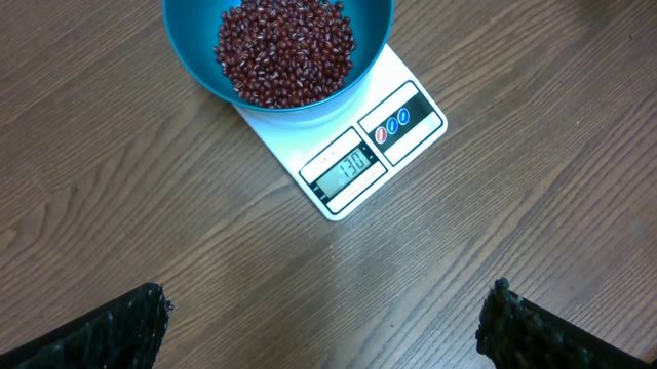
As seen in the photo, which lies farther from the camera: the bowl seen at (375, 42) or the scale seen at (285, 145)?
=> The scale
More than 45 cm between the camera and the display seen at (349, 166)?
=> No
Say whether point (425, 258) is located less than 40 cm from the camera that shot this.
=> Yes
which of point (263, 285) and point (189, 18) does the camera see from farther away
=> Point (263, 285)
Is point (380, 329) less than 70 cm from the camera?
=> Yes
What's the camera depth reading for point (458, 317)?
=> 32.6 cm
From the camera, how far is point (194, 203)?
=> 32.6 cm
